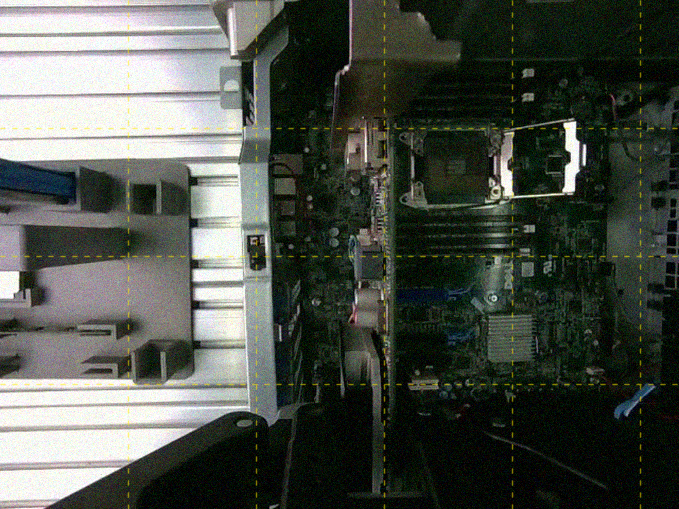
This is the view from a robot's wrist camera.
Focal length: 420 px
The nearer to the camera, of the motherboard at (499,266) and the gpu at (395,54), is the gpu.
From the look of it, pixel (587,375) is 39.6 cm from the camera.
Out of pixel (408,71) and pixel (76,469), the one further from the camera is pixel (76,469).
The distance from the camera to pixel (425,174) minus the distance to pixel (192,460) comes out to 29.4 cm.
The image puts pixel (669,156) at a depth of 38.4 cm.
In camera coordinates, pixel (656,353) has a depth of 39.6 cm.
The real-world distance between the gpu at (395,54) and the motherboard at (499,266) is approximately 33.1 cm.
